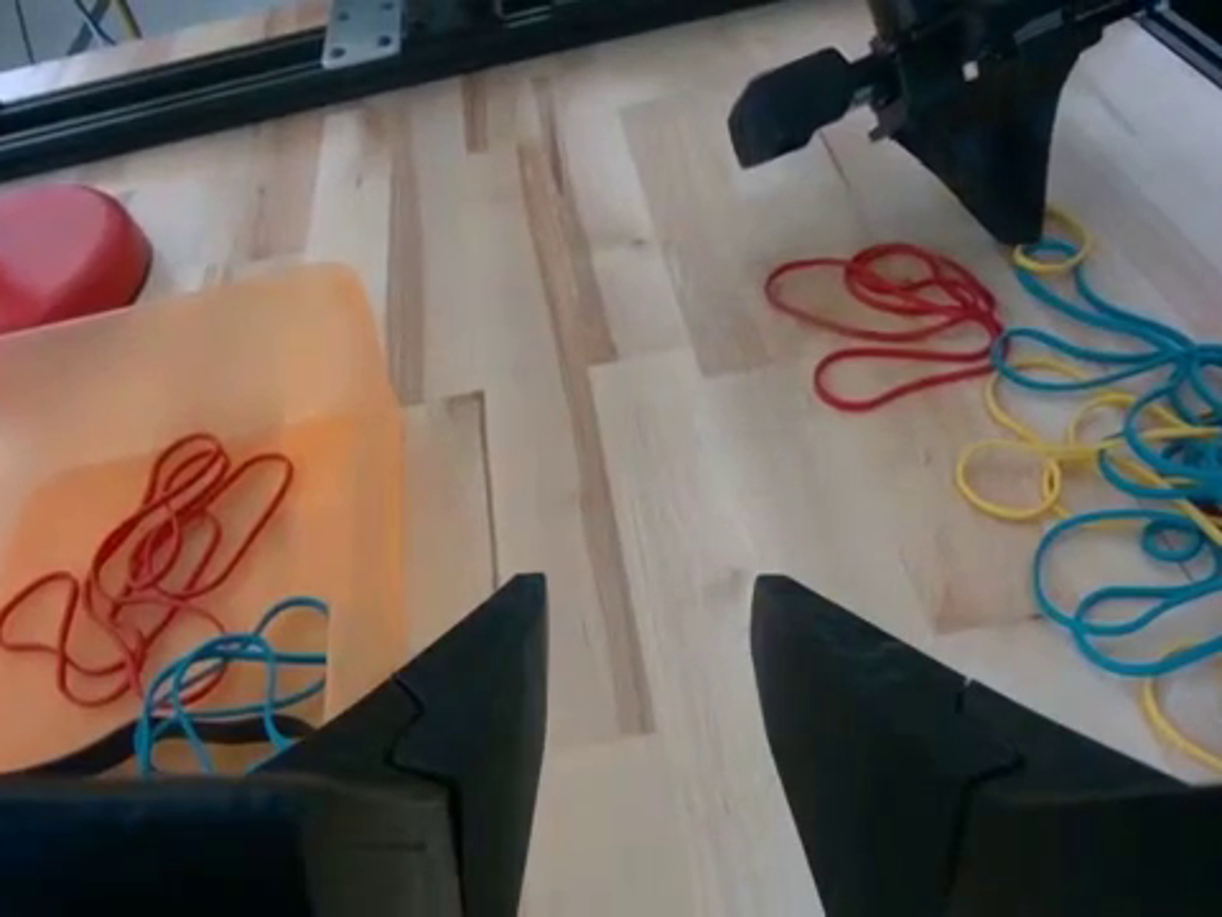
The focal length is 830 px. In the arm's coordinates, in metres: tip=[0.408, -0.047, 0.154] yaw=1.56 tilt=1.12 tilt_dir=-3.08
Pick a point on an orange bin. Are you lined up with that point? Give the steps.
Orange bin: pixel (19, 429)
Spot straight below the gripper: (702, 915)
Offset right in the picture ≈ -0.257 m
Offset up in the picture ≈ 0.182 m
Picture right, in the arm's axes = (cos(yaw), sin(yaw)) = (cos(1.56), sin(1.56)) = (0.011, 1.000)
Picture up, in the arm's axes = (-sin(yaw), cos(yaw)) = (-1.000, 0.011)
Move = offset right × picture right + offset up × picture up = -0.257 × (0.011, 1.000) + 0.182 × (-1.000, 0.011) = (-0.185, -0.255) m
Goal = tip + move = (0.408, -0.047) + (-0.185, -0.255) = (0.223, -0.302) m
Distance to move = √((-0.185)² + (-0.255)²) = 0.315 m
Lined up (within 0.02 m)? 0.315 ≥ 0.02, so no
